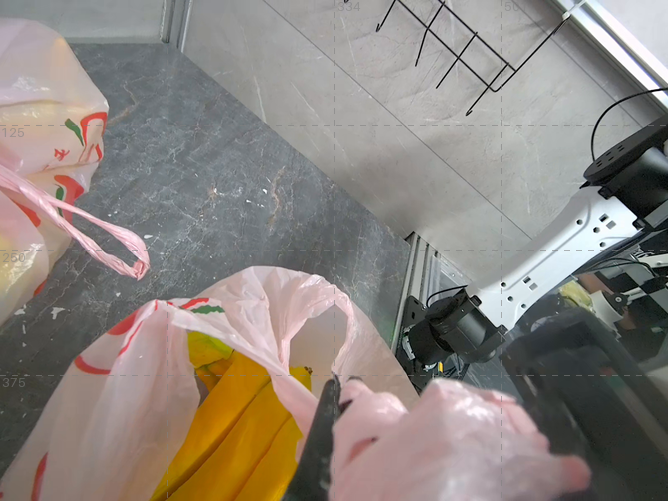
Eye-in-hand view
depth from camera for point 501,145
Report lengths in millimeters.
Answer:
Approximately 556 millimetres
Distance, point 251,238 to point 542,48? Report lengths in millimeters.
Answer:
Approximately 576 millimetres
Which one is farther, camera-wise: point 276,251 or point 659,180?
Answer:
Point 276,251
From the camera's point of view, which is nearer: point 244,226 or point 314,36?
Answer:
Point 244,226
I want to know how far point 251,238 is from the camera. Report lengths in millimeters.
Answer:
Approximately 437 millimetres
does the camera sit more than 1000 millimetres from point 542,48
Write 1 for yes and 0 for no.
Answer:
0
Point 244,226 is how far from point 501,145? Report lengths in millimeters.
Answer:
Approximately 525 millimetres
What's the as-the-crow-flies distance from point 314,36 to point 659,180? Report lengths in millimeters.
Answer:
Approximately 596 millimetres
